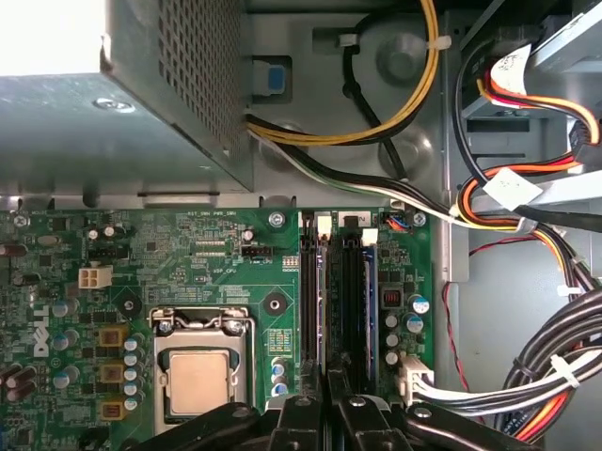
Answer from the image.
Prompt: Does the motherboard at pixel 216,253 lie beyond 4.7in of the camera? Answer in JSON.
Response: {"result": true}

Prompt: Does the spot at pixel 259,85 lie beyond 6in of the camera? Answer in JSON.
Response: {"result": true}

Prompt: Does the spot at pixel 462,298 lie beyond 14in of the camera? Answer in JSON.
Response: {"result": false}

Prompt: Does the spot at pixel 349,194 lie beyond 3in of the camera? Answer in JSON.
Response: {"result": true}

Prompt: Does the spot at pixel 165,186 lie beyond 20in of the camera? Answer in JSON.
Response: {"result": false}

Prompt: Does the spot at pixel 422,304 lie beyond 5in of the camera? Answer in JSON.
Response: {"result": true}

